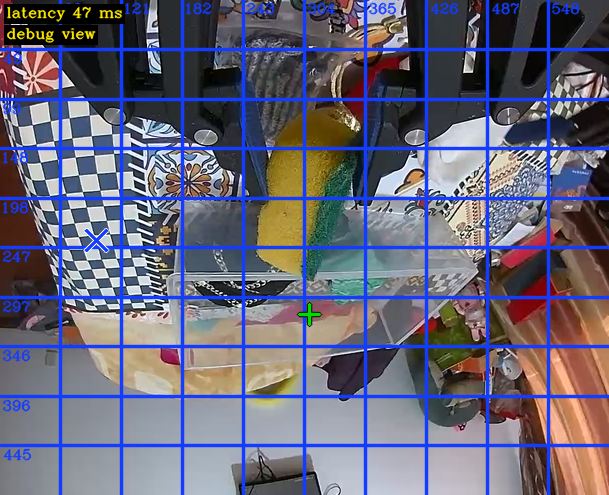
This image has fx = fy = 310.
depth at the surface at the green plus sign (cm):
36.1
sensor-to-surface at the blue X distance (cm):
21.9
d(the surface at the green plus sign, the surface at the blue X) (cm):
24.7
